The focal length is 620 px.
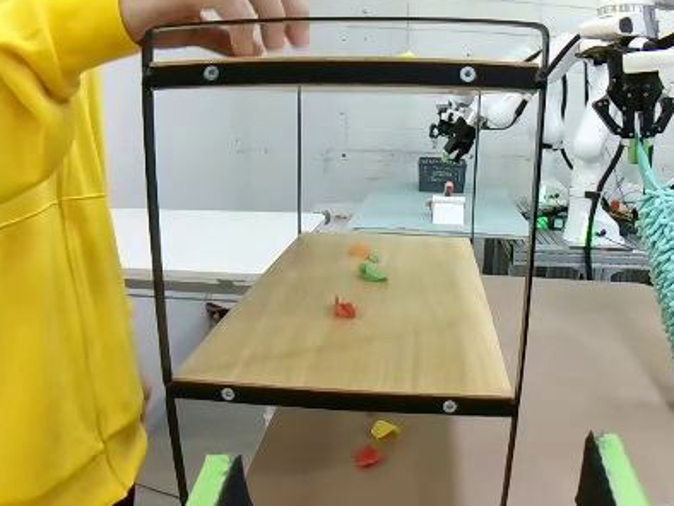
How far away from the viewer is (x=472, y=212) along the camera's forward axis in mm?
2037

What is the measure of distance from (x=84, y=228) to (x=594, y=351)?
2.114 ft

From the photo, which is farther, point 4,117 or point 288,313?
point 288,313

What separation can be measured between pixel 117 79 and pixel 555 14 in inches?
101.68

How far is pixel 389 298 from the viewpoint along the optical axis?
0.496 m

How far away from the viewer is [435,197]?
2191 millimetres

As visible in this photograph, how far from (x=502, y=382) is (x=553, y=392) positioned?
36.7 cm

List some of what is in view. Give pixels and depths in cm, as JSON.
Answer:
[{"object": "shelf", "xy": [416, 341], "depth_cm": 41.0}]

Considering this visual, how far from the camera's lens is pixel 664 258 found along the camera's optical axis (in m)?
0.669

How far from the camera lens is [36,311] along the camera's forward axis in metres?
0.489

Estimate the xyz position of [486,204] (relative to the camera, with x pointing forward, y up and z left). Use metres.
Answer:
(2.376, 0.193, -0.584)

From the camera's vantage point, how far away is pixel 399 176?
11.876ft

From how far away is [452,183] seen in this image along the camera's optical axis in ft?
8.057

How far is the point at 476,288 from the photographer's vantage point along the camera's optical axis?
1.711 ft

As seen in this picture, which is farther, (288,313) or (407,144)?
(407,144)

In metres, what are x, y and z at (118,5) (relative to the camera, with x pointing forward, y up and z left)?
(0.333, 0.147, 0.130)

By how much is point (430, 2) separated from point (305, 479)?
3400 millimetres

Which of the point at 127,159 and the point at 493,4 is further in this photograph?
the point at 493,4
